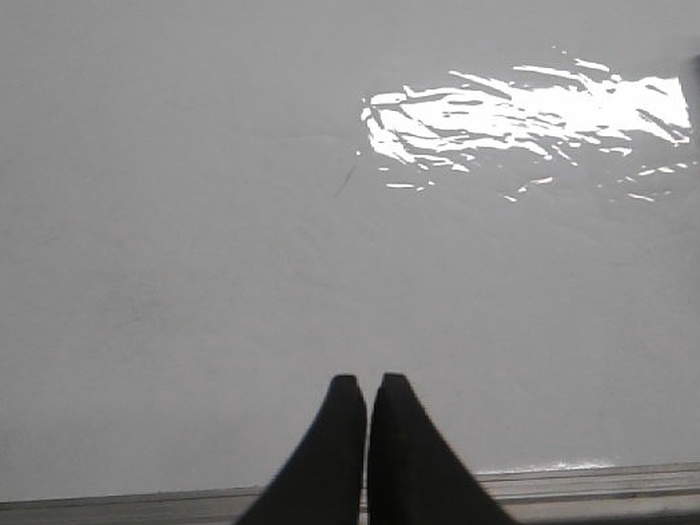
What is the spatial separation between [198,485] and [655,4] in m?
0.303

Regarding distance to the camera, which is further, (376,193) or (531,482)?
(376,193)

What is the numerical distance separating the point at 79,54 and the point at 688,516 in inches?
12.85

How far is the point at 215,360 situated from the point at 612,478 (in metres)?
0.165

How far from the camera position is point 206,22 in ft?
1.048

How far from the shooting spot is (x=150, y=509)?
25.8 centimetres

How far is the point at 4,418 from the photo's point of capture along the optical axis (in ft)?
0.894

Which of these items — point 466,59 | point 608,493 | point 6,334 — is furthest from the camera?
point 466,59

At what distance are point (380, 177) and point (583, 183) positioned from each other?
0.091 m

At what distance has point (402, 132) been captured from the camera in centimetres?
29.9

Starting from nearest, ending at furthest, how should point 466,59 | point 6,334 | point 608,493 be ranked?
point 608,493 → point 6,334 → point 466,59

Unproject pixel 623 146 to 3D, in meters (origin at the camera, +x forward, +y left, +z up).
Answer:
(0.296, -0.124, 0.053)

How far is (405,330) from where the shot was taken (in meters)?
0.278

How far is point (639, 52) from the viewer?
31.0cm

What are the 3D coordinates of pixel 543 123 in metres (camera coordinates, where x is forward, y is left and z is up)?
(0.300, -0.089, 0.064)

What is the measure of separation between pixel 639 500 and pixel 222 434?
164 millimetres

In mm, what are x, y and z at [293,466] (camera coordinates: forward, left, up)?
(83, 7, -25)

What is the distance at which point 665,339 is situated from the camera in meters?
0.272

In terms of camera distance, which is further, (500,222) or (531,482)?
(500,222)

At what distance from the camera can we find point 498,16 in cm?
31.7

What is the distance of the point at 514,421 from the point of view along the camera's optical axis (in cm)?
26.7

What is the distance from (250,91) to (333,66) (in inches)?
1.61

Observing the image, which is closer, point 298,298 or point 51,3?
point 298,298
